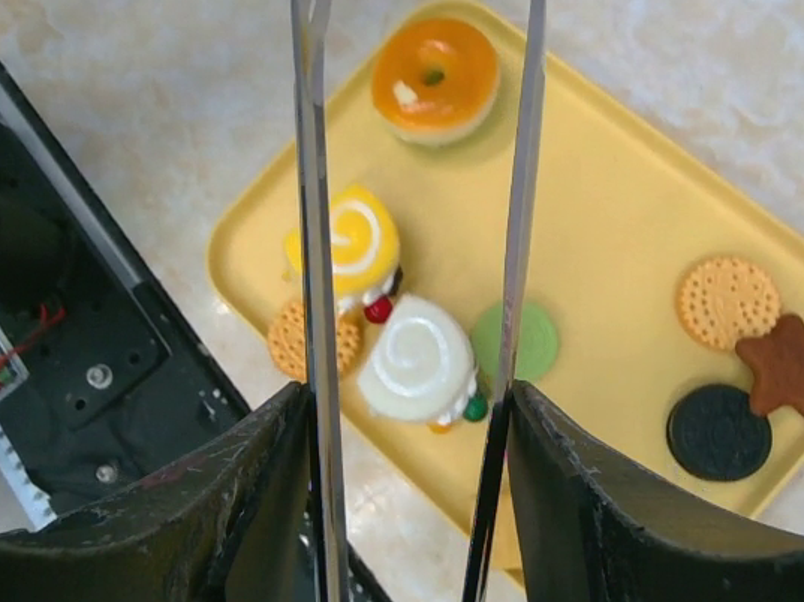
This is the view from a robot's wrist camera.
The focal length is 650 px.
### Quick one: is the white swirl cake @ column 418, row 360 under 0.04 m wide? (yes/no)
no

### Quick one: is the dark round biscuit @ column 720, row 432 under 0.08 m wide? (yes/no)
yes

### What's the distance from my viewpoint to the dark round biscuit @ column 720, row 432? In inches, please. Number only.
12.0

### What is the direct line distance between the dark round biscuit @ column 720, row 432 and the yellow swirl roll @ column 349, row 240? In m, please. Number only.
0.200

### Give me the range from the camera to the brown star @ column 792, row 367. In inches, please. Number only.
11.8

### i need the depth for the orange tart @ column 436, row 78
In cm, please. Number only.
34.0

